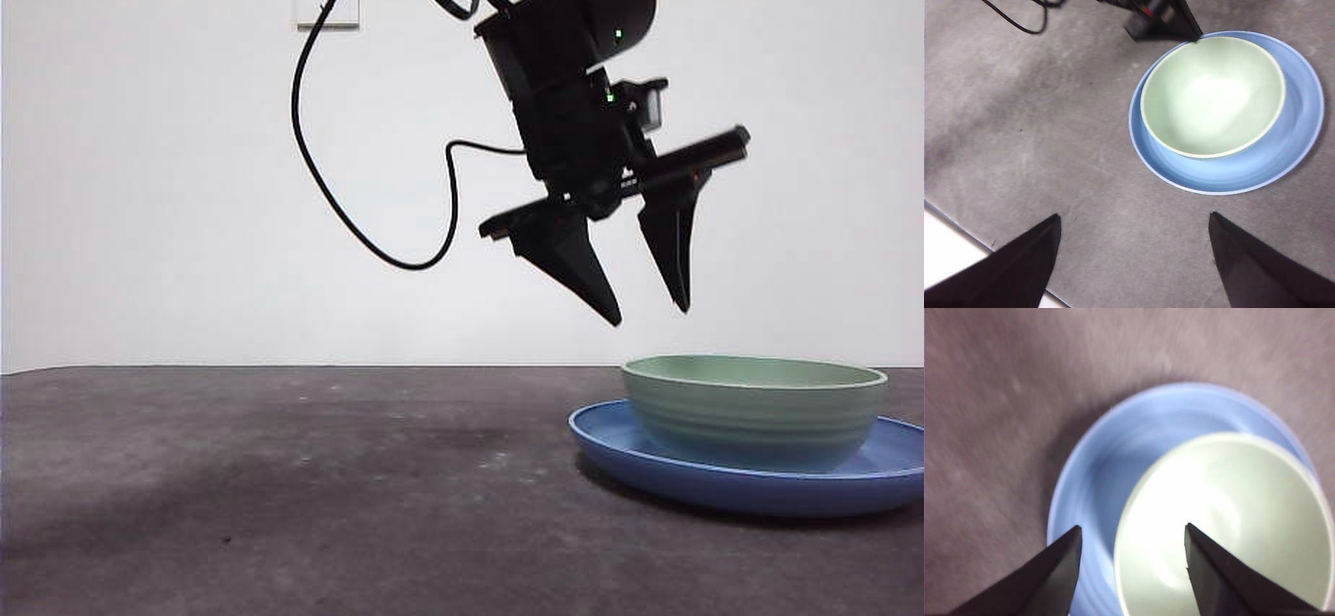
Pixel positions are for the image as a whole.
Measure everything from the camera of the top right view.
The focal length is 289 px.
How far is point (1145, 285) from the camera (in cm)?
29.2
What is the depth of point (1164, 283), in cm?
28.8
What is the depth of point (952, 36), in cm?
57.3
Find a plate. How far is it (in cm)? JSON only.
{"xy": [1231, 173], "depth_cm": 30.4}
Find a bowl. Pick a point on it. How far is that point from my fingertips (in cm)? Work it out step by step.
Where the fingertips would meet: at (1137, 222), depth ≈ 12.3 cm
Bowl: at (1213, 96), depth ≈ 34.4 cm
Forward = object depth - fingertip depth = 34.4 - 12.3 = 22.1 cm
Right of the fingertips ≈ 9.2 cm
Down from the fingertips ≈ -9.7 cm
Distance = √(forward² + right² + down²) = √(22.1² + 9.2² + (-9.7)²) = 25.8 cm
